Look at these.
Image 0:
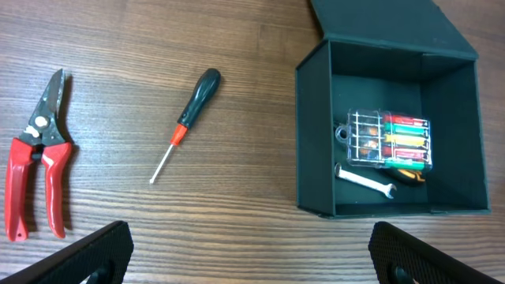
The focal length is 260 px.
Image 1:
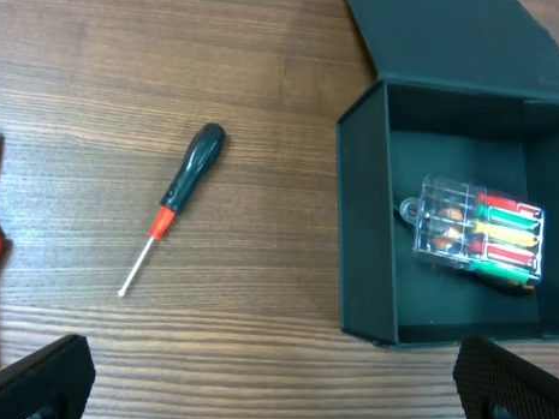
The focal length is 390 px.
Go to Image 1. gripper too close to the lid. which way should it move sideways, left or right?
Left

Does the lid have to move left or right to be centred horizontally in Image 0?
Left

